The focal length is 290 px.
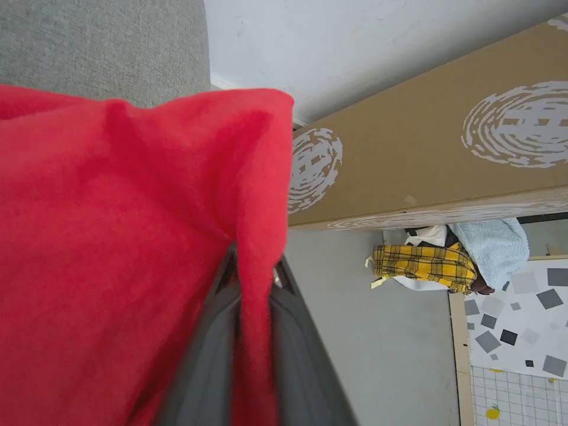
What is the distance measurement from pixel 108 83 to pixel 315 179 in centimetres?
55.9

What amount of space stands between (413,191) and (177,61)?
439mm

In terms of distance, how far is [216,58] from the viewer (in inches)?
21.82

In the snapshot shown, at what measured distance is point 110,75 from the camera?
0.164 metres

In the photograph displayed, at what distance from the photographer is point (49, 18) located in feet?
0.462

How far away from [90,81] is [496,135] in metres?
0.505

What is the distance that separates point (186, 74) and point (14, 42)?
112 mm

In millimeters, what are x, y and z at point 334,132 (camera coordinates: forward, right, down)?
(667, 111, -179)

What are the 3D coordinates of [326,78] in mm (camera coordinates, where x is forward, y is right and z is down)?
(658, 92, -297)

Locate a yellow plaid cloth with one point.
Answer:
(421, 268)

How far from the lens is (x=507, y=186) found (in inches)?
16.79

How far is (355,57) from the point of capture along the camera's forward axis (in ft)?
1.941

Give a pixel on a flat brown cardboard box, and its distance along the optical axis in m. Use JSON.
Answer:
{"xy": [439, 148], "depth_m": 0.499}

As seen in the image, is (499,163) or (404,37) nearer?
(499,163)

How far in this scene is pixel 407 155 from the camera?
21.11 inches

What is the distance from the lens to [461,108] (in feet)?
1.569

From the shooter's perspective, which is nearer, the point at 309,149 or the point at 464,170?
the point at 464,170

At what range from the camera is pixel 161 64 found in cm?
19.9
